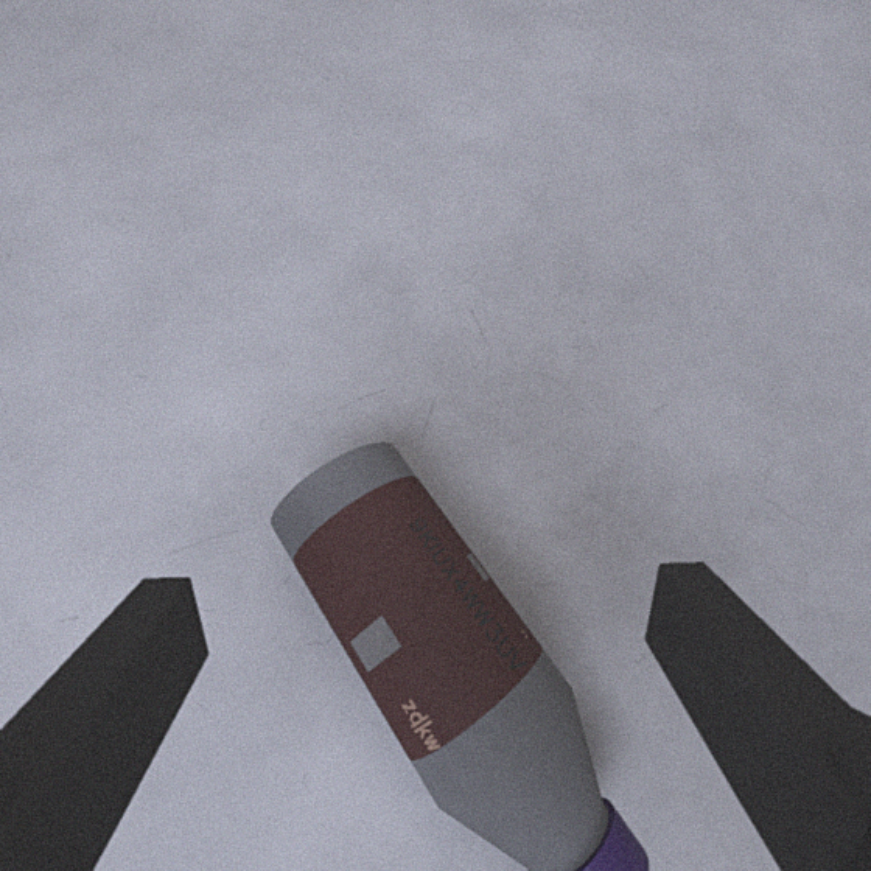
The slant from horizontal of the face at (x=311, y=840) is 0 degrees.
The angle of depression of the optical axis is 68 degrees.
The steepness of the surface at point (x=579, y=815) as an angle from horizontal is 30 degrees.
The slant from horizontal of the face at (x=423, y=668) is 17 degrees.
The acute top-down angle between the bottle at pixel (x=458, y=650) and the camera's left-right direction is 54 degrees.
